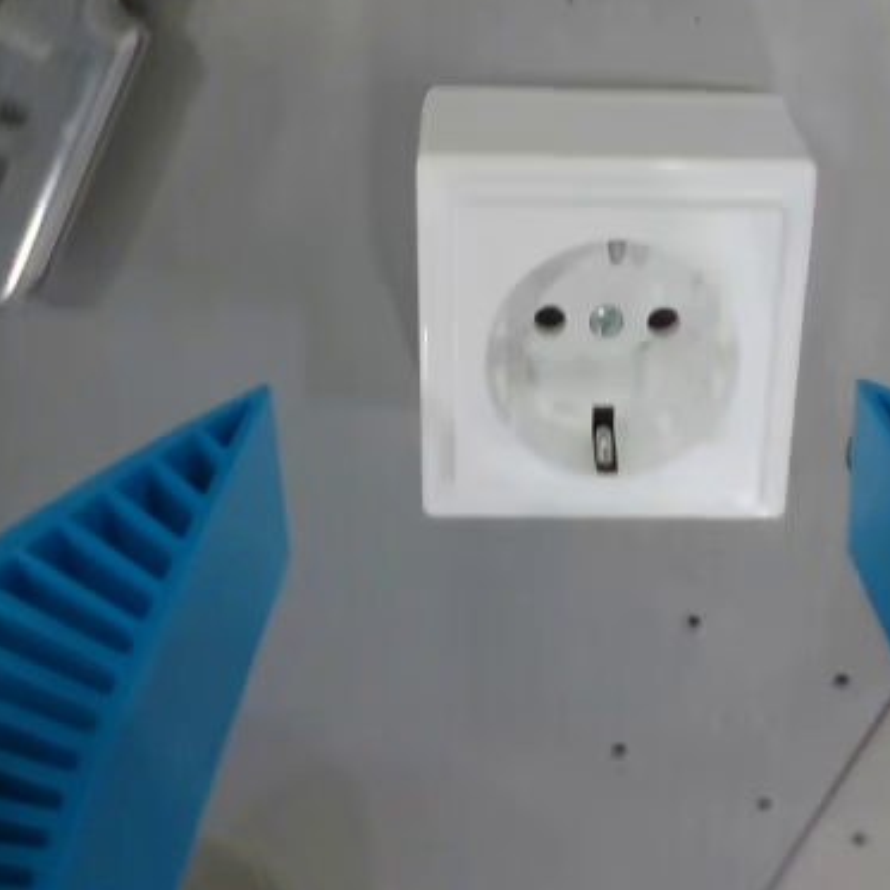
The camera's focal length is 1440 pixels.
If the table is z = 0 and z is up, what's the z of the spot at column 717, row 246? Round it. 5 centimeters
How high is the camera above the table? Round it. 26 centimeters
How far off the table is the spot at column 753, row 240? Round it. 5 centimeters
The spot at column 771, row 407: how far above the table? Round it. 5 centimeters
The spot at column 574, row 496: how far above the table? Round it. 5 centimeters
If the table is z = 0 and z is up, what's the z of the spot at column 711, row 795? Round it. 0 centimeters
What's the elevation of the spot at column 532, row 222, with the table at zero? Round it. 5 centimeters
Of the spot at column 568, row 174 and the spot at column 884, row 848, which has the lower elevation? the spot at column 884, row 848
